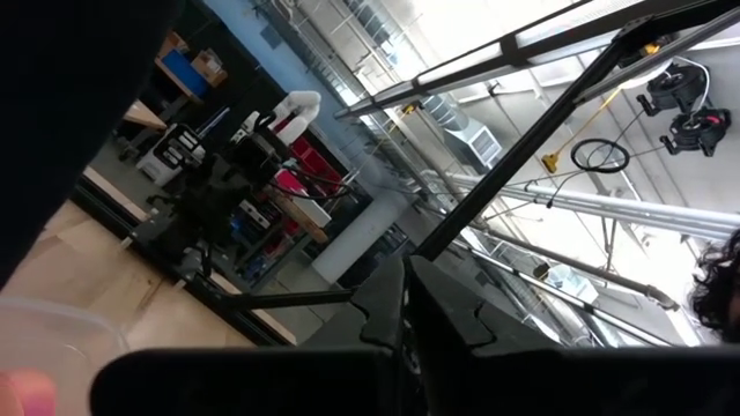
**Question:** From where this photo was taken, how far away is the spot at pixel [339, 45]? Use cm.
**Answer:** 458.1

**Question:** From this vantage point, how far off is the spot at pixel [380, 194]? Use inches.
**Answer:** 214.5

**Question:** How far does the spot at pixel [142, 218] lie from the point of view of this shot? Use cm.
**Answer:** 69.9

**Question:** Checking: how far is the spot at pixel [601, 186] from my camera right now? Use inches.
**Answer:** 138.4

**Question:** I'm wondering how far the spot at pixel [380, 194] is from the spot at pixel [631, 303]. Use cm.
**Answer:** 341.0

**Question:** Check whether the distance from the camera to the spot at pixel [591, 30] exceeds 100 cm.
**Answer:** yes

